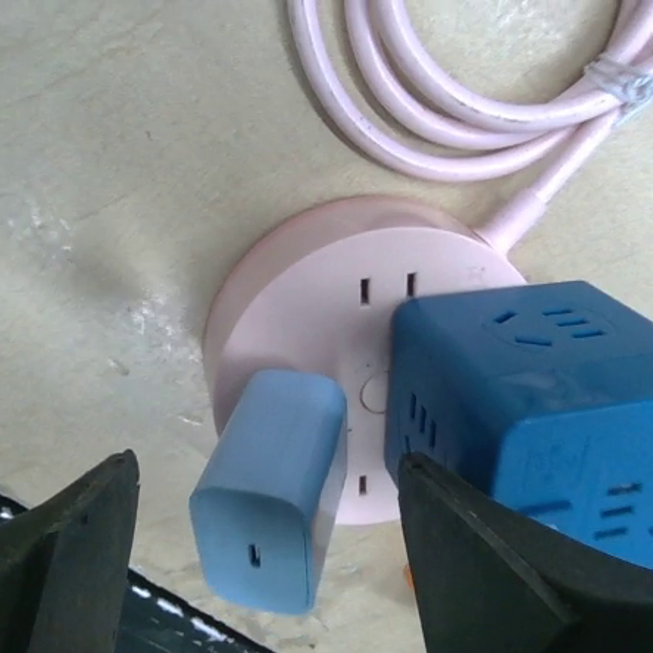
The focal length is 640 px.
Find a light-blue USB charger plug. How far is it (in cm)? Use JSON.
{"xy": [263, 500], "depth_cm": 13.5}
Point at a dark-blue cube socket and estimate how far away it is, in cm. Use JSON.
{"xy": [562, 403], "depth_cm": 12.7}
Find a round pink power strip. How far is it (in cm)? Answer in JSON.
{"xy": [372, 250], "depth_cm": 16.5}
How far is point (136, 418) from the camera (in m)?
0.21
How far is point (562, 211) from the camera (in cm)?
20.0
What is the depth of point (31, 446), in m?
0.21
